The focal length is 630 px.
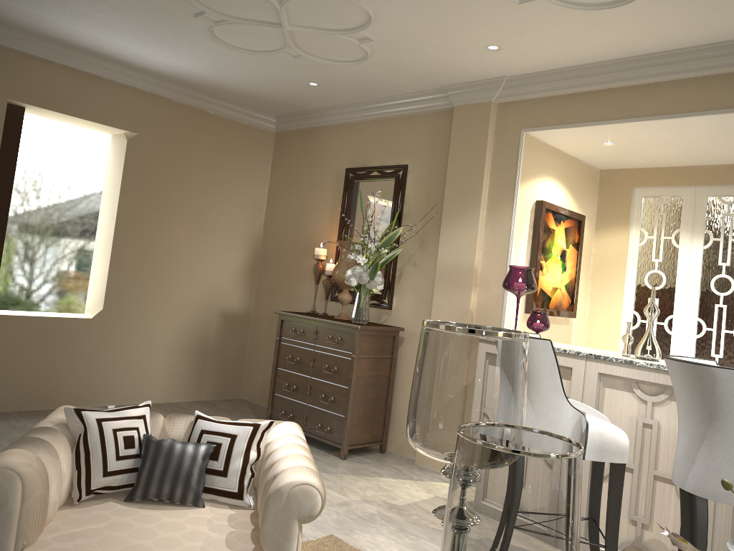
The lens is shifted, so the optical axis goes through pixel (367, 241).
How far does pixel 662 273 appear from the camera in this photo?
13.7ft

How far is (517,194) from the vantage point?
3.73m

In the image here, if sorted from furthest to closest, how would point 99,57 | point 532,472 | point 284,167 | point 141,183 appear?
point 284,167 → point 141,183 → point 99,57 → point 532,472

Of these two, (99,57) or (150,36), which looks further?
(99,57)

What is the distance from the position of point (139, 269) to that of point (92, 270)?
35 cm

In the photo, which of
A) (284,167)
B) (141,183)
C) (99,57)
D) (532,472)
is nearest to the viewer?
(532,472)

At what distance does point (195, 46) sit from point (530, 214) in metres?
2.28

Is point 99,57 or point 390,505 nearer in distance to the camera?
point 390,505

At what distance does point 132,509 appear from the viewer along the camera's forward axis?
1.79 meters

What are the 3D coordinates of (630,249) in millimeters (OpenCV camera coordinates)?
(1797, 54, 4330)

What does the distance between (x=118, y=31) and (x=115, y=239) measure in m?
1.46

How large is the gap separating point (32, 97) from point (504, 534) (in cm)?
407

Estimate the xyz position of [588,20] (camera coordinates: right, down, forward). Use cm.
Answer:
(102, -101, 291)

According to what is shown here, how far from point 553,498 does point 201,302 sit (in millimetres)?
4258

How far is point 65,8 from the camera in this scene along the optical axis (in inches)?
138

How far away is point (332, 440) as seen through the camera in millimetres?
3895

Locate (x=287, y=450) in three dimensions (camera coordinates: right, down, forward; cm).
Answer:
(-23, 62, 188)

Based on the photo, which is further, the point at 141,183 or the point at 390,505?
the point at 141,183

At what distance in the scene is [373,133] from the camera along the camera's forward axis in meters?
4.62

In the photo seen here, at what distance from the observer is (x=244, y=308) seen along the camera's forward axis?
529 cm

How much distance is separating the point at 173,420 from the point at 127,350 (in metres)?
2.70

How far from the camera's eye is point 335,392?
3.94 metres

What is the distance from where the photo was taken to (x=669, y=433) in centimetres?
262
